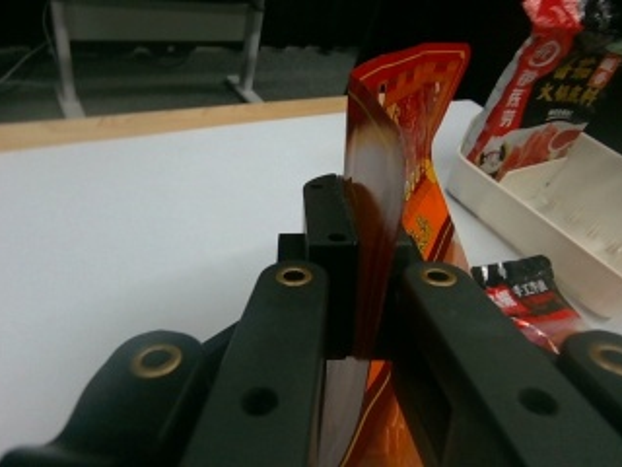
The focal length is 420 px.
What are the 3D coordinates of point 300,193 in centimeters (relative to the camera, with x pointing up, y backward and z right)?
(4.0, -41.9, -1.0)

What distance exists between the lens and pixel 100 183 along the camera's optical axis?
356 millimetres

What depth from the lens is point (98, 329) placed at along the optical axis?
0.259 metres

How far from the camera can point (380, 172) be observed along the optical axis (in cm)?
8.4

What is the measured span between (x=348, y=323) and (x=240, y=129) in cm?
42.6

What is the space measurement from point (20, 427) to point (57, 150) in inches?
9.95

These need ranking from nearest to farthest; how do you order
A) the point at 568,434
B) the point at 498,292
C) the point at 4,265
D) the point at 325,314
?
the point at 568,434, the point at 325,314, the point at 4,265, the point at 498,292

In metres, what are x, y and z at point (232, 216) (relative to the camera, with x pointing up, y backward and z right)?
(0.014, -0.368, -0.068)

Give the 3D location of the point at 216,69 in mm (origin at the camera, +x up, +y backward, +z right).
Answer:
(842, -2149, -482)

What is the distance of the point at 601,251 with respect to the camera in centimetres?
46.4

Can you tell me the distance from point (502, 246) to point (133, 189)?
1.185 ft

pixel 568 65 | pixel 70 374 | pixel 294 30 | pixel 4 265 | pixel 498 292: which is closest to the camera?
pixel 70 374

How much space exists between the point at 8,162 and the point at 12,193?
0.043m

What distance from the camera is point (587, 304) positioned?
37.9 cm

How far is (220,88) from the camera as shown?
1.998 m

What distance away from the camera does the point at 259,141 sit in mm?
473

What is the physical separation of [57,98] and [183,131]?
1.476 metres

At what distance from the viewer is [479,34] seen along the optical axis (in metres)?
1.340

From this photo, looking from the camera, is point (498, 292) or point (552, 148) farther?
point (552, 148)

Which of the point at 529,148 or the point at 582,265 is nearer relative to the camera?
the point at 582,265

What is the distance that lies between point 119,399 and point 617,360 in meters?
0.066

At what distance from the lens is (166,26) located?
163.5cm

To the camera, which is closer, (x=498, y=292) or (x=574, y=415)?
(x=574, y=415)
